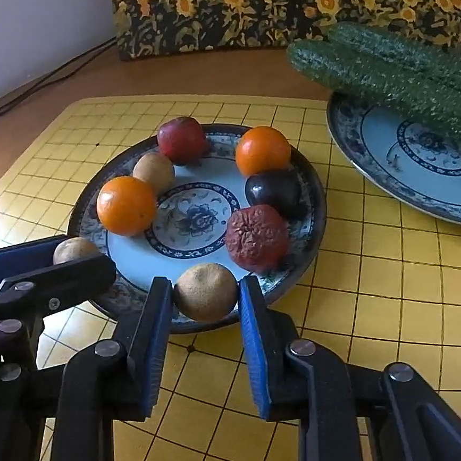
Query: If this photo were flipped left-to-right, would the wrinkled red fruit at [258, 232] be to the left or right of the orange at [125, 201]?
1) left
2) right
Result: 1) left
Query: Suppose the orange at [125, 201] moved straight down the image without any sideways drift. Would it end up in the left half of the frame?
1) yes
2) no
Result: 1) yes
